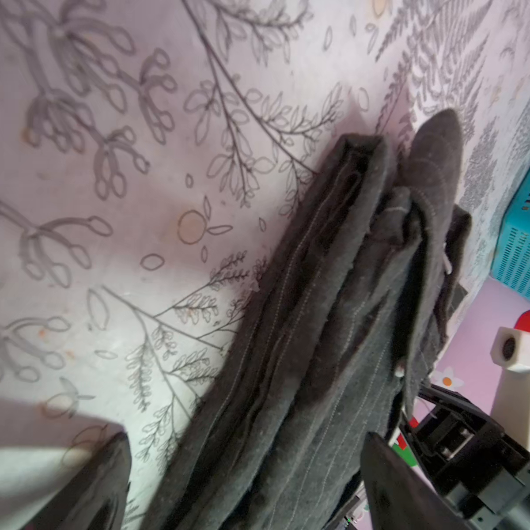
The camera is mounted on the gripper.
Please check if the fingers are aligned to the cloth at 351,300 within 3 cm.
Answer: no
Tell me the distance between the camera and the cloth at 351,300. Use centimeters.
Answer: approx. 9.8 cm
